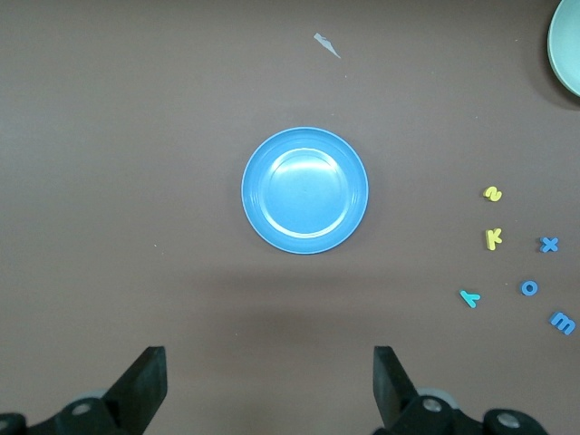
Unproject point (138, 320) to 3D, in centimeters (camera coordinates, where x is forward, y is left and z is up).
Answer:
(59.9, 26.5, -17.0)

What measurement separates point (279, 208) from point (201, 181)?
13.7 centimetres

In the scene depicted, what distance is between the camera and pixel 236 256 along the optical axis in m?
0.584

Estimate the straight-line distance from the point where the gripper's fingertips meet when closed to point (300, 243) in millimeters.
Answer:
400

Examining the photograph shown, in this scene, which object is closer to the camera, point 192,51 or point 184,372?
point 192,51

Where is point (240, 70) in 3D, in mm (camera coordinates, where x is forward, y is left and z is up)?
(561, 84, 243)

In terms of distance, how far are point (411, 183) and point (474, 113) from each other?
0.147m

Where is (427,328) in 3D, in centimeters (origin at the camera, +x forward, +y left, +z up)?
(58.3, -22.4, -17.8)

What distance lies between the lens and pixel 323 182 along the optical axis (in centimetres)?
56.0

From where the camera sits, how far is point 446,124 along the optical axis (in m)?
0.557

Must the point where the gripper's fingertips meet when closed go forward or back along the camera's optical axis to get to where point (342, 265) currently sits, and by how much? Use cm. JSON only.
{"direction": "forward", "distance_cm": 41.5}

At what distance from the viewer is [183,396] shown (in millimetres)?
607

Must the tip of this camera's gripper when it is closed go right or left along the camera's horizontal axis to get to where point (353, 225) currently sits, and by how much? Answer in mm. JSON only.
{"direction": "right", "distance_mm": 106}

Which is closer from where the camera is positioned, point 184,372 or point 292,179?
point 292,179

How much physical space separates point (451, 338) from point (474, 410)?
132mm

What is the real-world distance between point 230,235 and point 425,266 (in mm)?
325

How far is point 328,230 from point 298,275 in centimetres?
9.2

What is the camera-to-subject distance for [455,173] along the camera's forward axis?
562 millimetres

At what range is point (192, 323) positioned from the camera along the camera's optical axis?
0.596 meters

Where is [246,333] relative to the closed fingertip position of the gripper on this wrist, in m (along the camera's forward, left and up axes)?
(0.430, 0.069, -0.128)

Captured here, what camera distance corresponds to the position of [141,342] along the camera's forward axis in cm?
60.2

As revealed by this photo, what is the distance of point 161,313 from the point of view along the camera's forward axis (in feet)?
1.958

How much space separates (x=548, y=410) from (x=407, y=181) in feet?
1.488

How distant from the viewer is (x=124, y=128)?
1.884ft
